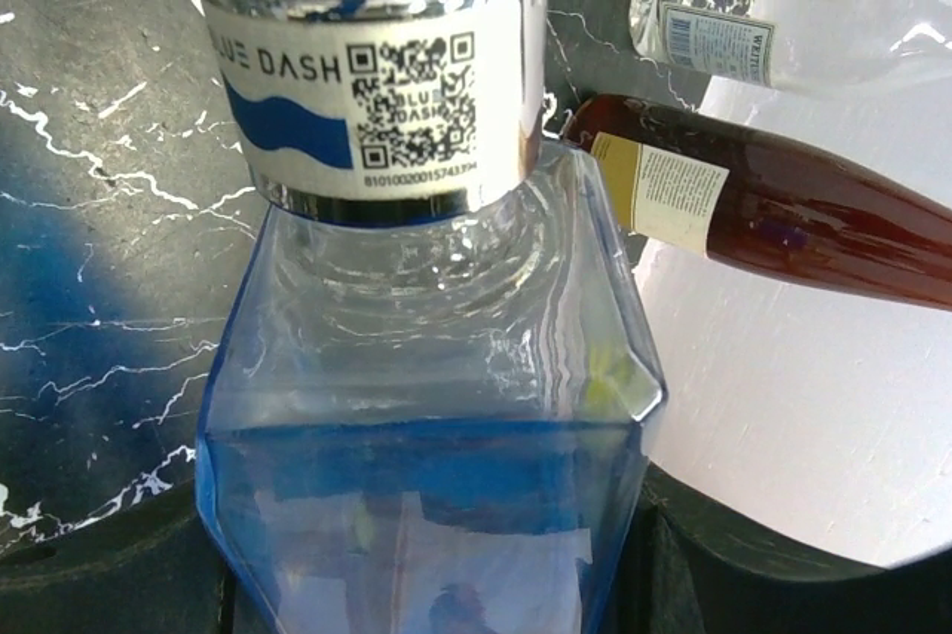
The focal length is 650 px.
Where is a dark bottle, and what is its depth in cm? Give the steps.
Pixel: (731, 192)
Edge pixels: (819, 287), (854, 164)
Span in the image = sqrt((854 - 819)^2 + (287 - 164)^2) = 128 px
Physical span: about 6.3 cm
Distance from the camera = focal length * physical span / span in the image = 650 * 6.3 / 128 = 32.0 cm
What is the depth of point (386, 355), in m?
0.08
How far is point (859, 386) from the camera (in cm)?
52.2
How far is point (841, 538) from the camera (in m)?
0.54
